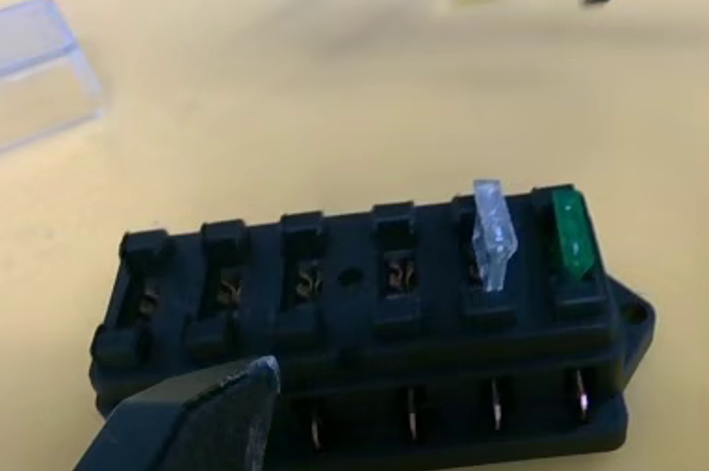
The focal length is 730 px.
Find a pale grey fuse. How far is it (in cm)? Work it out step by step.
Position in the image: (489, 230)
Endpoints: (483, 181), (504, 288)
Size in pixels = √((504 − 483)² + (288 − 181)²) = 109 px
Actual size ≈ 2.0 cm
Depth = focal length × actual size ÷ size in pixels = 730 × 2.0 ÷ 109 = 13.4 cm
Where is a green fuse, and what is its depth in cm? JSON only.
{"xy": [570, 230], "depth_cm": 12.7}
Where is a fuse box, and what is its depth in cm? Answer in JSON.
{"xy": [368, 332], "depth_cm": 12.3}
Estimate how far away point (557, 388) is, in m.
0.130
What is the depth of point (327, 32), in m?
0.229
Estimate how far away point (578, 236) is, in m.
0.126
